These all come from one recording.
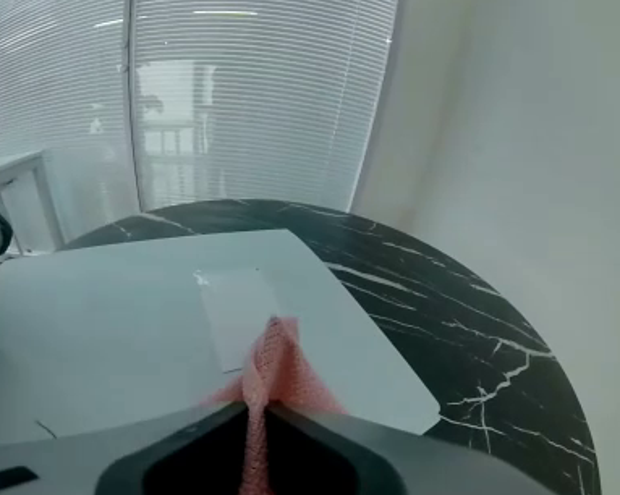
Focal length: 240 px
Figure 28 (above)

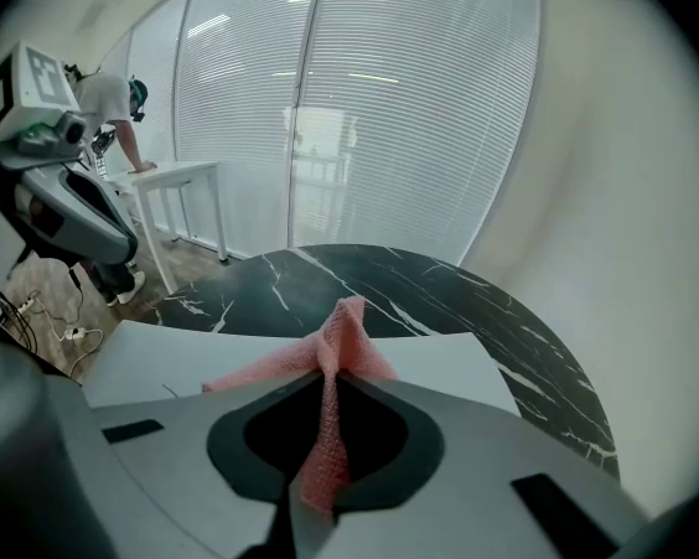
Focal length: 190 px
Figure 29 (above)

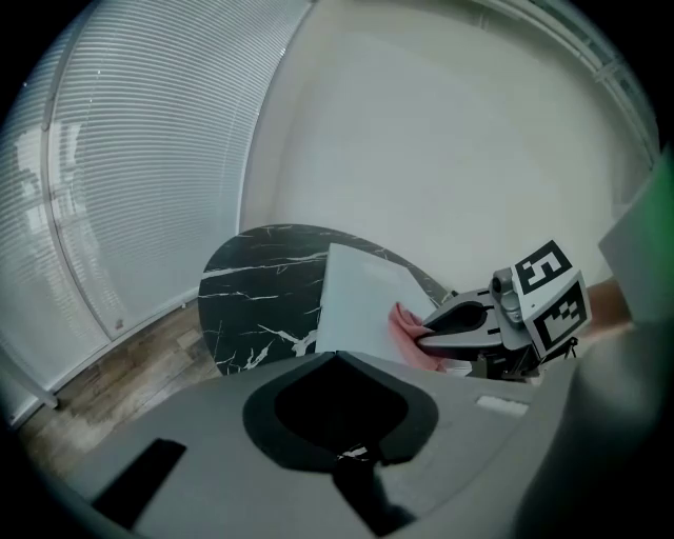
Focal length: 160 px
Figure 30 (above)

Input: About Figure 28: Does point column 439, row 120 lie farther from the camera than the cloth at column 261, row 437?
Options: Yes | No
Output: Yes
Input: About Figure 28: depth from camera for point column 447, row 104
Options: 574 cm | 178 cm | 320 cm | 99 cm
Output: 99 cm
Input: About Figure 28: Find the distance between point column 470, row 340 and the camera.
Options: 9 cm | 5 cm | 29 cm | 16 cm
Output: 29 cm
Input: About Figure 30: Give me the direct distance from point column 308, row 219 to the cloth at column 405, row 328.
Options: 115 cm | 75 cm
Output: 115 cm
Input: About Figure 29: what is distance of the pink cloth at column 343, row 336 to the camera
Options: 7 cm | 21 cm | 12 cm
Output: 12 cm
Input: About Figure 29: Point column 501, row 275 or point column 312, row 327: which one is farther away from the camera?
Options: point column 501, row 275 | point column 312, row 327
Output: point column 501, row 275
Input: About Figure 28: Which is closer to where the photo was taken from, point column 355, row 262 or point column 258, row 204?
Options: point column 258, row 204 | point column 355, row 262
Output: point column 355, row 262
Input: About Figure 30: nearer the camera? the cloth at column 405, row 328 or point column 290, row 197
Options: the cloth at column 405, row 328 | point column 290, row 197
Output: the cloth at column 405, row 328
